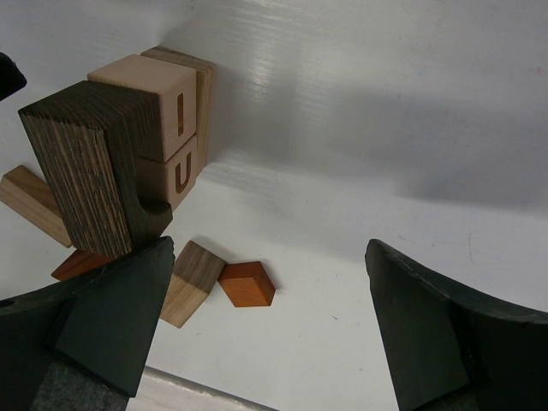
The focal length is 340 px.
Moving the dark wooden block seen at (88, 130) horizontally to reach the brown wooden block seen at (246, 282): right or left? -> Right
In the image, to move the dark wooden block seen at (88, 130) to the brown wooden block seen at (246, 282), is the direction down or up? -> Down
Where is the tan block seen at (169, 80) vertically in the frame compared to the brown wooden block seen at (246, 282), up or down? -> Up
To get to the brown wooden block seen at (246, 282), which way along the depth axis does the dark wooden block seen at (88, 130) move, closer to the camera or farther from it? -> Farther
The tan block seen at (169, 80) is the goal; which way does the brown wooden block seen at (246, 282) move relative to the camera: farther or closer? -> Closer
